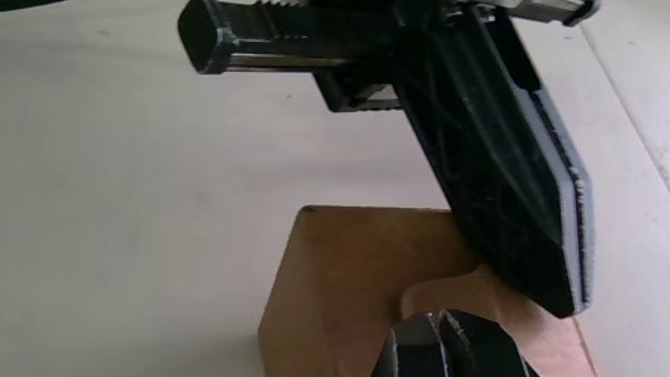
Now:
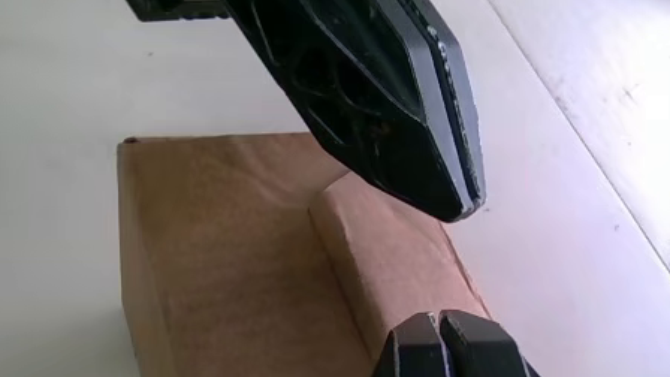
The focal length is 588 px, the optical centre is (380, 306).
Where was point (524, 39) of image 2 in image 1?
[632, 105]
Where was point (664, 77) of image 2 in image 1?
out of view
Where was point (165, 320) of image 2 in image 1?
[335, 374]
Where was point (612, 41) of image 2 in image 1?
out of view
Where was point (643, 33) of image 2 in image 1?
out of view
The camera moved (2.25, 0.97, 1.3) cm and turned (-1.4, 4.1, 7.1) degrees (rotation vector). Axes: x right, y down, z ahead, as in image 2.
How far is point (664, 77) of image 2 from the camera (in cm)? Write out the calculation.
Same point in image 1: out of view, so can't triangulate
Estimated depth ~ 32.2 cm
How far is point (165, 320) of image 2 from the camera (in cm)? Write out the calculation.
Same point in image 1: (335, 374)
Lens distortion: small
Without the rotation = (335, 374) rotated by (1.4, -4.1, -7.1) degrees = (301, 368)
Shift in x = 301 - 165 = 136 px
Pixels from centre = 301 - 380 = -79 px
Depth = (focal length * move right - pixels from centre * move ahead) / shift = (588 * 2.25 - (-79) * 1.3) / 136 = (1323 - (-102.7)) / 136 = 1425.7 / 136 = 10.5 cm
